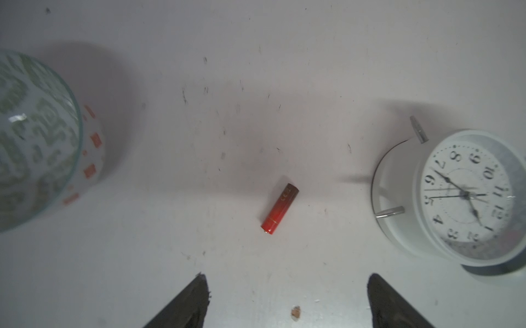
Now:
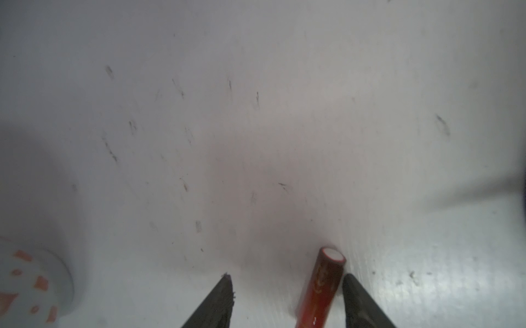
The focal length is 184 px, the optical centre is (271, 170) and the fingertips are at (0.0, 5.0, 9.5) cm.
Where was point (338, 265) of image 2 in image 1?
[296, 189]
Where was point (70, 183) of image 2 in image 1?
[141, 102]
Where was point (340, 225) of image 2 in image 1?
[299, 176]
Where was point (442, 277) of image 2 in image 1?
[337, 215]
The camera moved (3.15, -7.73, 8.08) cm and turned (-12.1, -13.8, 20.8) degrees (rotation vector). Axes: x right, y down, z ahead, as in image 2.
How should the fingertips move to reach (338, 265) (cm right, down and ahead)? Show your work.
In image 1: (296, 189)
Lens distortion: small
Without the rotation = (296, 189) rotated by (12.1, 13.8, -20.8) degrees = (341, 131)
Shift in y = 131 - 265 = -134 px
Pixels from centre = 131 - 170 = -39 px
Depth = (focal length * move down - pixels from centre * move ahead) / shift = (184 * (-7.73) - (-39) * 8.08) / (-134) = (-1422.32 - (-315.12)) / (-134) = -1107.2 / (-134) = 8.3 cm
Right of the camera ~ 2.9 cm
Down from the camera ~ 4.0 cm
Offset = (right, down, depth) - fingertips = (2.9, 4.0, 8.3) - (0.0, 5.0, 9.5) = (2.9, -1.0, -1.2) cm
Between the fingers? maybe
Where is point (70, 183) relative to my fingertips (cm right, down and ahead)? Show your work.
In image 1: (141, 102)
Lens distortion: small
Without the rotation = (141, 102) rotated by (12.1, 13.8, -20.8) degrees = (171, 110)
Shift in x = 171 - 70 = 101 px
Pixels from centre = 171 - 271 = -100 px
Depth = (focal length * move right - pixels from centre * move ahead) / shift = (184 * 3.15 - (-100) * 8.08) / 101 = (579.6 - (-808)) / 101 = 1387.6 / 101 = 13.7 cm
Right of the camera = (x - centre x) * depth / focal length = (70 - 271) * 13.7 / 184 = -15.0 cm
Down from the camera = (y - centre y) * depth / focal length = (183 - 170) * 13.7 / 184 = 1.0 cm
Offset = (right, down, depth) - fingertips = (-15.0, 1.0, 13.7) - (0.0, 5.0, 9.5) = (-15.0, -4.0, 4.2) cm
Between the fingers? no
